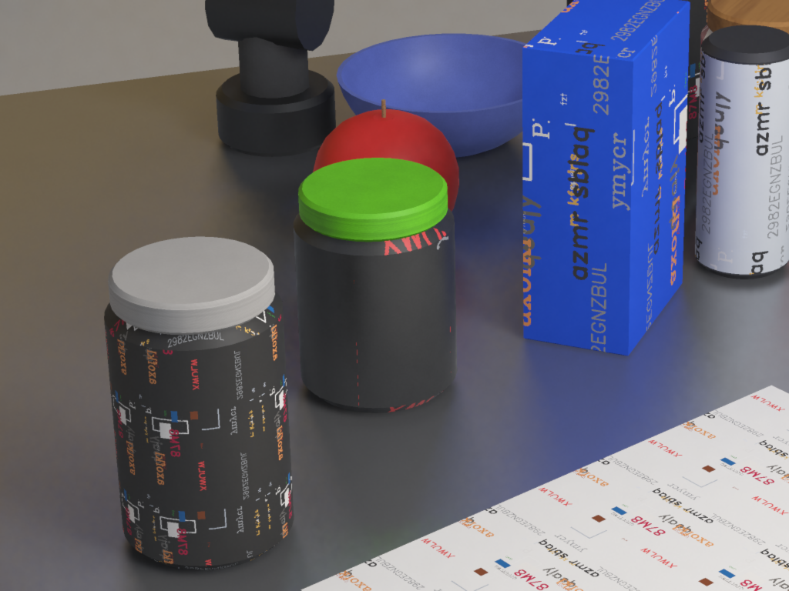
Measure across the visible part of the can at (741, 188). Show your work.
Physical span ≈ 14.0 cm
Opposite edges: (741, 25), (741, 278)
Span in pixels = 278 - 25 = 253 px
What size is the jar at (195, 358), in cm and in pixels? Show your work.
Physical span ≈ 15.0 cm
Opposite edges: (189, 237), (207, 569)
Span in pixels = sqrt((207 - 189)^2 + (569 - 237)^2) = 332 px
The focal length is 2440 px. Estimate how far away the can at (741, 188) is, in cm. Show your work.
Distance = focal length * physical span / span in pixels = 2440 * 14.0 / 253 = 135.0 cm
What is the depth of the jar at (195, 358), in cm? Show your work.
Distance = focal length * physical span / span in pixels = 2440 * 15.0 / 332 = 110.2 cm
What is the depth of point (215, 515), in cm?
108.6
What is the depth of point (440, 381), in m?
1.24
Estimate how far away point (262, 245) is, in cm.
142.0
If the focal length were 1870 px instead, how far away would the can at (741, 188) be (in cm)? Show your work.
Distance = focal length * physical span / span in pixels = 1870 * 14.0 / 253 = 103.5 cm
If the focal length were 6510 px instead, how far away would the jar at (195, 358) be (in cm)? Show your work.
Distance = focal length * physical span / span in pixels = 6510 * 15.0 / 332 = 294.1 cm
